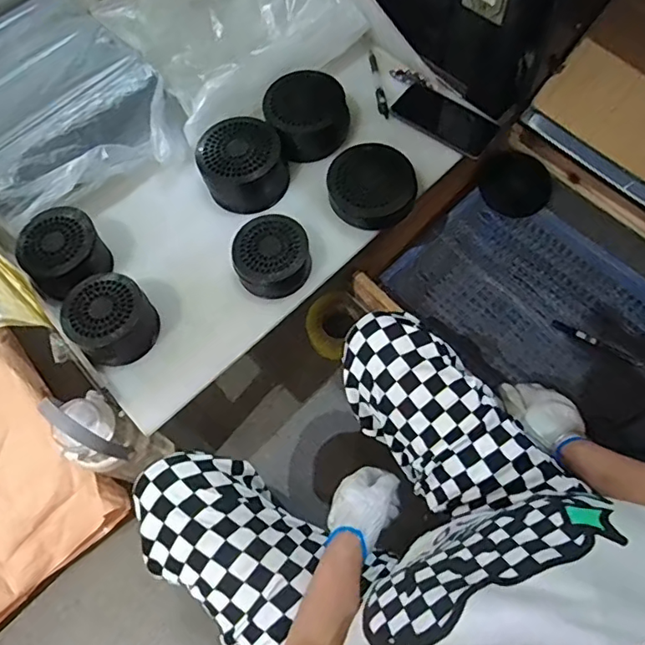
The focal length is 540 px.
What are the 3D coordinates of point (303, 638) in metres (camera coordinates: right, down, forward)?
(-0.016, 0.274, 0.470)

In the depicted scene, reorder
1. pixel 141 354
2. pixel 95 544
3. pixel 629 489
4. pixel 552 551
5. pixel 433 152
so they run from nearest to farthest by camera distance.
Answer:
pixel 552 551
pixel 629 489
pixel 141 354
pixel 433 152
pixel 95 544

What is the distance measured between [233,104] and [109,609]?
866 millimetres

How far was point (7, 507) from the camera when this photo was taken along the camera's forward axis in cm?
94.3

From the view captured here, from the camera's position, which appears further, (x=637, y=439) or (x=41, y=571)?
(x=41, y=571)

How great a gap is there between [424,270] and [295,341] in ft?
1.024

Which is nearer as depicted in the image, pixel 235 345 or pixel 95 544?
pixel 235 345

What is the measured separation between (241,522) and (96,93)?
60.3 centimetres

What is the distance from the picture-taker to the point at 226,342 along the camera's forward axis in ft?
2.365

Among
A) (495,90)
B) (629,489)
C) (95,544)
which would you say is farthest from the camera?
(95,544)

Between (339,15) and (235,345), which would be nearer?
(235,345)

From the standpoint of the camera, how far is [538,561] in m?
0.294

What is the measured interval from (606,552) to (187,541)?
406mm

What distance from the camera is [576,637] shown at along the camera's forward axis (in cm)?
22.7

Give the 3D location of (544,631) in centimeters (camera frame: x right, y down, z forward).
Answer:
(9.9, 13.7, 23.9)

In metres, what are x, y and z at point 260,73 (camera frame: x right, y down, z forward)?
(-0.096, -0.384, 0.818)

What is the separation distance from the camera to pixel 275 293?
724mm

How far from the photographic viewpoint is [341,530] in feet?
1.929

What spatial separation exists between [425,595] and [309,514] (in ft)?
2.337

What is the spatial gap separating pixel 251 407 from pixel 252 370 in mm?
73

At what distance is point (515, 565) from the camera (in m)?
0.302

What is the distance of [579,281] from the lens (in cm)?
95.8

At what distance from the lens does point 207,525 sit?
552 millimetres
